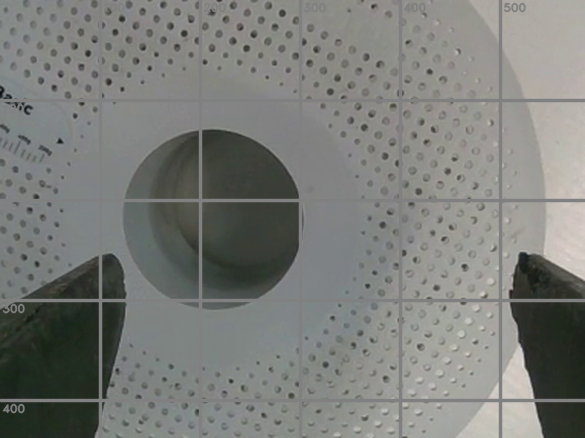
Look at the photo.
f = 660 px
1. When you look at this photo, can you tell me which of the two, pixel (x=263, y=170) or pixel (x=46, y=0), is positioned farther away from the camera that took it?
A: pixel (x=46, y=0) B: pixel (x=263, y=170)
B: pixel (x=263, y=170)
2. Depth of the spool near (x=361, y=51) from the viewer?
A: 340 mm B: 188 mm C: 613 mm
B: 188 mm
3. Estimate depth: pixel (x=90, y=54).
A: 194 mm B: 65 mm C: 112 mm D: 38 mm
A: 194 mm
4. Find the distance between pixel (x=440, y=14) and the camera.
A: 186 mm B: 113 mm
A: 186 mm
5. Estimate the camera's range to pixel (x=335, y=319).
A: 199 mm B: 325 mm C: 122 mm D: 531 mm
A: 199 mm
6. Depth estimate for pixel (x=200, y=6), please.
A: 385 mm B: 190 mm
B: 190 mm
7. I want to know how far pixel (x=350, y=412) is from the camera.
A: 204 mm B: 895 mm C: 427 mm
A: 204 mm
